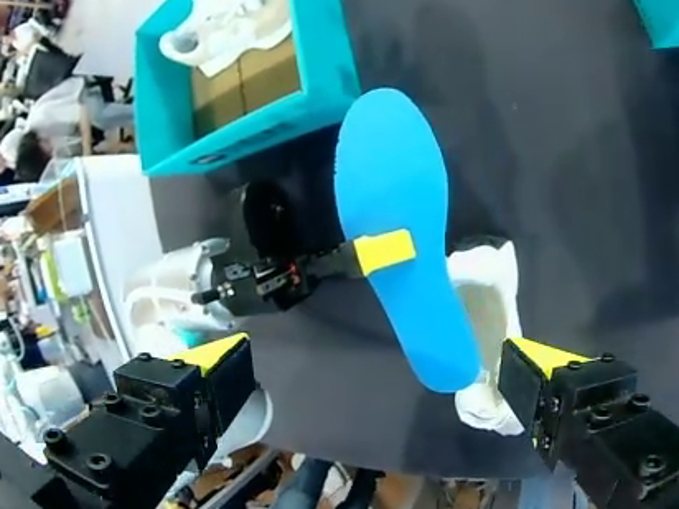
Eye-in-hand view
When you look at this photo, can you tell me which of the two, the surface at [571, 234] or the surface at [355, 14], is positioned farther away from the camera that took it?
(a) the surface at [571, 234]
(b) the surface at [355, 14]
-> (b) the surface at [355, 14]
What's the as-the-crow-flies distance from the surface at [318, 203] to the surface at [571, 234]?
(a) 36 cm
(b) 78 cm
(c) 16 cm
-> (a) 36 cm
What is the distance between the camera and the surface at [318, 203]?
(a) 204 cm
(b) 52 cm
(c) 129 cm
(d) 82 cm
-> (b) 52 cm
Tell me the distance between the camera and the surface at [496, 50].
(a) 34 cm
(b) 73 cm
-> (a) 34 cm
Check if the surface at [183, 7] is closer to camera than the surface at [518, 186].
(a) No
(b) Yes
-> (a) No
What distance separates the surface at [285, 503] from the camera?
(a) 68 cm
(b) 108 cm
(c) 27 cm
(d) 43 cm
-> (b) 108 cm
